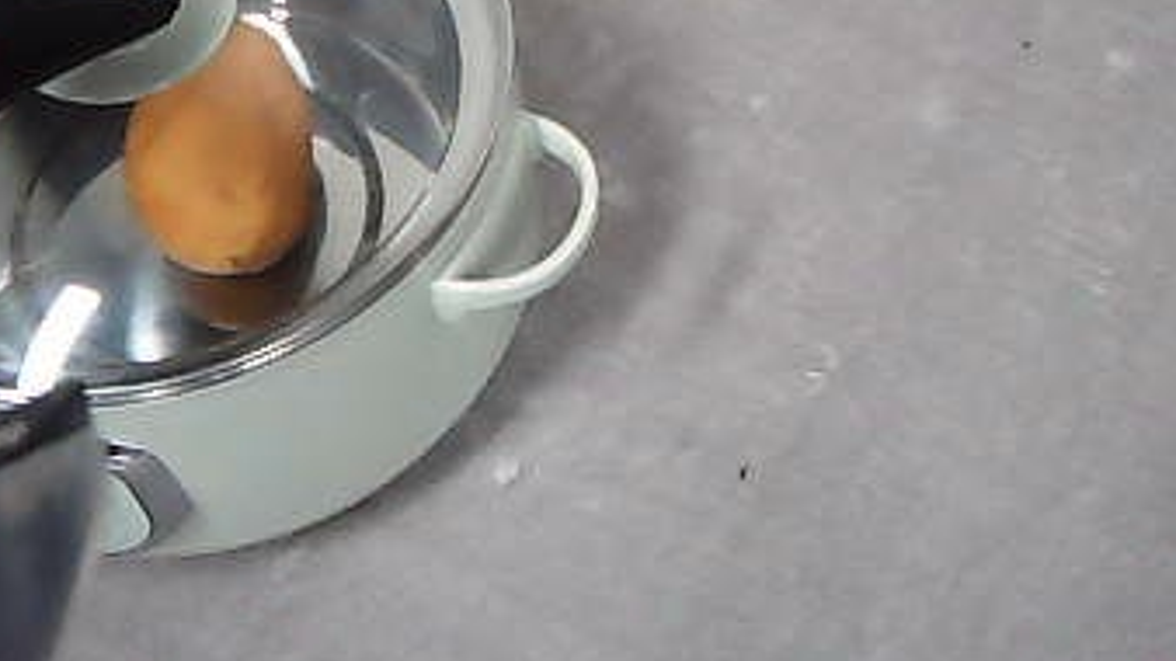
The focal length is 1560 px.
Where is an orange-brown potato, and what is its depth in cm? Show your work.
Position in the image: (224, 158)
Endpoints: (148, 231), (307, 106)
Apparent size = √((307 − 148)² + (231 − 106)²) = 202 px
True size ≈ 6.7 cm
Distance from the camera = focal length × true size ÷ apparent size = 1560 × 6.7 ÷ 202 = 51.7 cm
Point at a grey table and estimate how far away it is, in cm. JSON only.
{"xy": [1080, 57], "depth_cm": 68.2}
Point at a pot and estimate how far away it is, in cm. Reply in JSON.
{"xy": [297, 436], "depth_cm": 48.0}
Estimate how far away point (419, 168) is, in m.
0.578
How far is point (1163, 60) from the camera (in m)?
0.680
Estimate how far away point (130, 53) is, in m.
0.466
